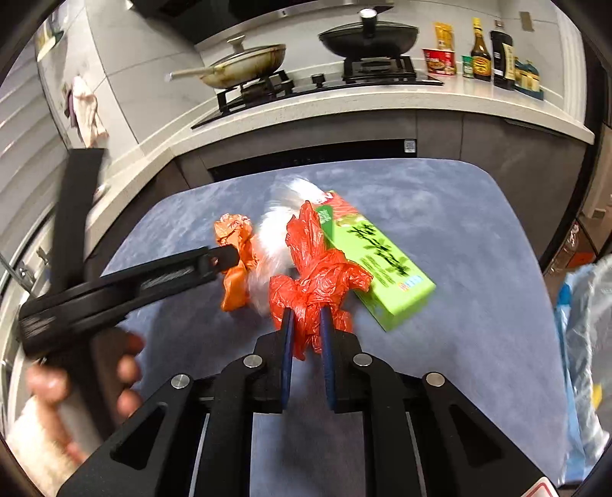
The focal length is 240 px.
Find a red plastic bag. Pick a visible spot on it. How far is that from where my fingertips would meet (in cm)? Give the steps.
Where the fingertips would meet: at (309, 322), depth: about 12.9 cm
Red plastic bag: at (326, 273), depth: about 13.4 cm
Ahead = object depth - fingertip depth = 13.4 - 12.9 = 0.5 cm
Right of the fingertips: about 0.9 cm
Down from the fingertips: about -2.7 cm
Distance = sqrt(ahead^2 + right^2 + down^2) = sqrt(0.5^2 + 0.9^2 + (-2.7)^2) = 2.9 cm
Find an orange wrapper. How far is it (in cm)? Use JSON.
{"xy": [234, 228], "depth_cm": 21.5}
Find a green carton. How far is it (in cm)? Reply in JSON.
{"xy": [400, 289], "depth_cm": 14.8}
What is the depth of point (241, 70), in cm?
53.5
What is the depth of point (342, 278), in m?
0.14
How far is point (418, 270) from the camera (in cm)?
15.4
